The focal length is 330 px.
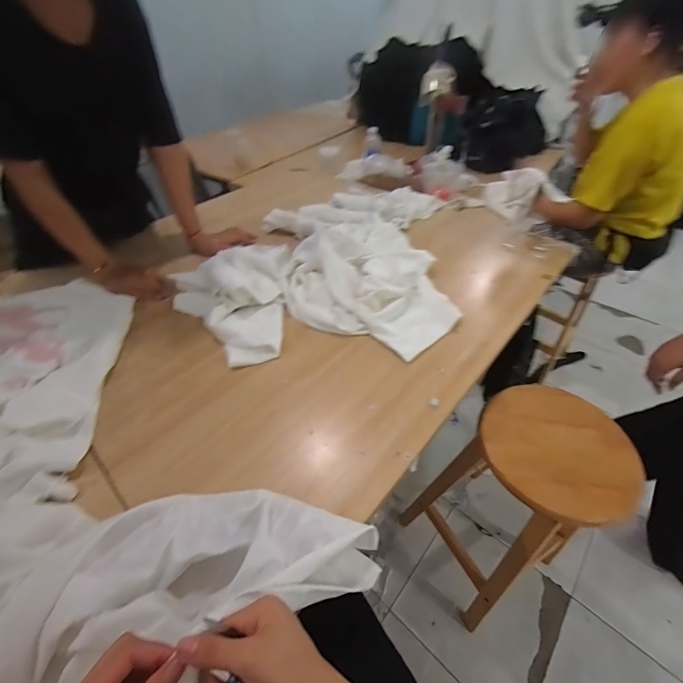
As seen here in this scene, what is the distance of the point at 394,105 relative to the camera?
5.932ft

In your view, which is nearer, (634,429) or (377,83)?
(634,429)

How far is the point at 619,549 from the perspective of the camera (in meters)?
1.056

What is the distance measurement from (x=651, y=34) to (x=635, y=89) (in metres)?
0.120

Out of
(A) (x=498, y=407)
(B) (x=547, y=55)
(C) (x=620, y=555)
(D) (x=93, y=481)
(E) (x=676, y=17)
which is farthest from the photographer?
(B) (x=547, y=55)

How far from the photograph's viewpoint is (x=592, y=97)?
3.348 ft

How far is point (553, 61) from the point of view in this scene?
153.3 cm

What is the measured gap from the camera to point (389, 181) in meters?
1.285

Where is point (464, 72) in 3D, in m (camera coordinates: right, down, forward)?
(0.593, -1.294, 1.594)

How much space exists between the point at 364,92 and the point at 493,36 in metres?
0.642

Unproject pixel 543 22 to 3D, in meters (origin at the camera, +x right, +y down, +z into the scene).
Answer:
(0.890, -1.405, 1.464)

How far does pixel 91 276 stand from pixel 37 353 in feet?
0.956

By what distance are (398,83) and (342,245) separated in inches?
56.68

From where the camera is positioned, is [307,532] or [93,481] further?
[93,481]

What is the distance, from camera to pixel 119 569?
385 mm

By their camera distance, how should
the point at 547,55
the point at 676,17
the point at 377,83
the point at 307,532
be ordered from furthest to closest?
the point at 377,83 > the point at 547,55 > the point at 676,17 > the point at 307,532

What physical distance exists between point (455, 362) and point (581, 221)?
81.1 centimetres

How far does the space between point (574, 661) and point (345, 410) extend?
103.6 cm

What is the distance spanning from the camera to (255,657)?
0.250 m

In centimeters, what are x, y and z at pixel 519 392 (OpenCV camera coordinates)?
(36.8, 10.5, 68.7)

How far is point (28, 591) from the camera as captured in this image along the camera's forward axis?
0.377m

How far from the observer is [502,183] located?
1.271 meters

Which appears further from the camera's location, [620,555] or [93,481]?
[620,555]
